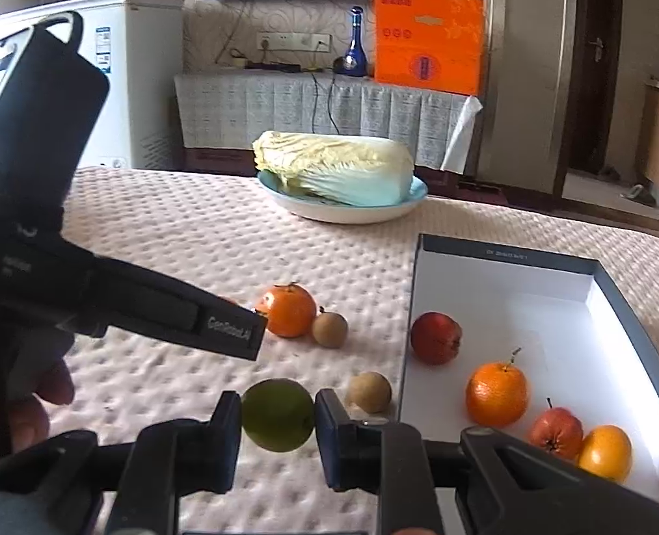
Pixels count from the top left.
Question: What distance separates the point at <149, 11> from the camera?
Answer: About 168cm.

Question: quick check: the box near <581, 350> or the round green fruit near <277, 415> closer to cam?
Answer: The round green fruit.

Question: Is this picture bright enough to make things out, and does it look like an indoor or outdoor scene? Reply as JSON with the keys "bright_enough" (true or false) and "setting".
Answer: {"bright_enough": true, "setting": "indoor"}

Question: Next: depth of the point at <519, 174> minus depth of the point at <319, 220>.
Answer: About 162cm.

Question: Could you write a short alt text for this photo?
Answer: A black gripper holds a round green fruit over a table with other fruit, an open tray-like box and a cabbage on a plate.

Question: is the point at <138, 73> further away than 100cm from cam
(Y/N)
Answer: Y.

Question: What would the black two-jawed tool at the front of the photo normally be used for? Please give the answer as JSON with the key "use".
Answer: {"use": "gripping, picking up and moving objects"}

